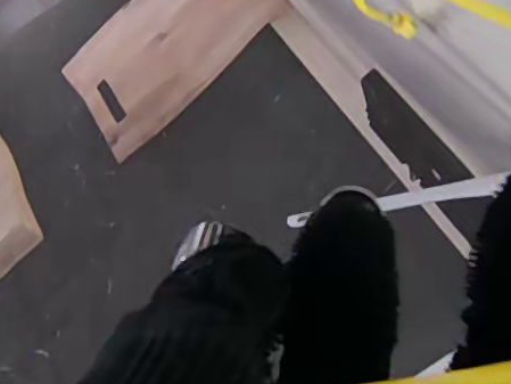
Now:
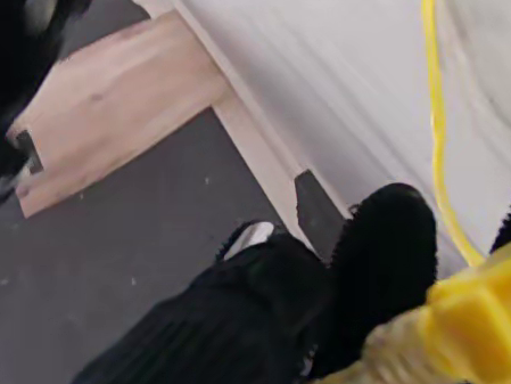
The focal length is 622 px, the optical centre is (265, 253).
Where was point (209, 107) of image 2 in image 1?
[268, 24]
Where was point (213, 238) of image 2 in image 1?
[291, 153]
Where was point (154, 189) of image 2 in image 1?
[229, 115]
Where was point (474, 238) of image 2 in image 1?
out of view
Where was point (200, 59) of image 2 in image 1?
out of view
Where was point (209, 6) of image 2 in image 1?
out of view
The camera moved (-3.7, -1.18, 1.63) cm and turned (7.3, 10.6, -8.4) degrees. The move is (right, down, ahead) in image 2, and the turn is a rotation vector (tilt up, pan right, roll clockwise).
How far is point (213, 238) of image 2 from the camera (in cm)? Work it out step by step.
Match in image 1: (291, 153)
Lens distortion: small
With the camera's turn undone = (291, 153) rotated by (-7.3, -10.6, 8.4) degrees = (184, 229)
Parallax in x = 184 − 213 = -29 px
Pixels from centre = 184 − 265 = -81 px
Depth = (focal length × move right − pixels from centre × move ahead) ÷ parallax = (622 × (-3.7) − (-81) × 1.63) ÷ (-29) = (-2301.4 − (-132.03)) ÷ (-29) = -2169.37 ÷ (-29) = 74.8 cm
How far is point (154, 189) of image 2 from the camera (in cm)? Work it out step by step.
Match in image 1: (229, 115)
Lens distortion: small
With the camera's turn undone = (229, 115) rotated by (-7.3, -10.6, 8.4) degrees = (128, 182)
Parallax in x = 128 − 154 = -26 px
Pixels from centre = 128 − 265 = -137 px
Depth = (focal length × move right − pixels from centre × move ahead) ÷ parallax = (622 × (-3.7) − (-137) × 1.63) ÷ (-26) = (-2301.4 − (-223.31)) ÷ (-26) = -2078.09 ÷ (-26) = 79.9 cm
